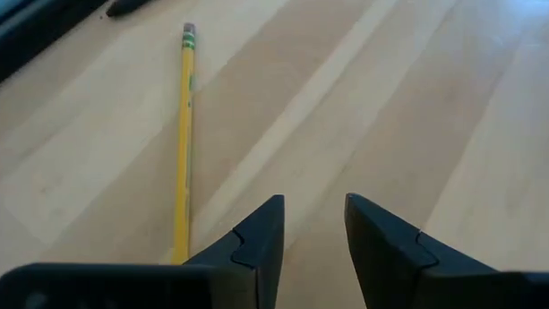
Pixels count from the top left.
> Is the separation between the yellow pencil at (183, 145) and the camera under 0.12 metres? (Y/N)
N
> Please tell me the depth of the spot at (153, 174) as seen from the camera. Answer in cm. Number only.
15.1
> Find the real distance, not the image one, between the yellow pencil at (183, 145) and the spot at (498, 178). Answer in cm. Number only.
17.0
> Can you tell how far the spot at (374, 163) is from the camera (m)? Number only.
0.155
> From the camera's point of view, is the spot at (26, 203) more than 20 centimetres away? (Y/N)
N
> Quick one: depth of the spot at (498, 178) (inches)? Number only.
6.0
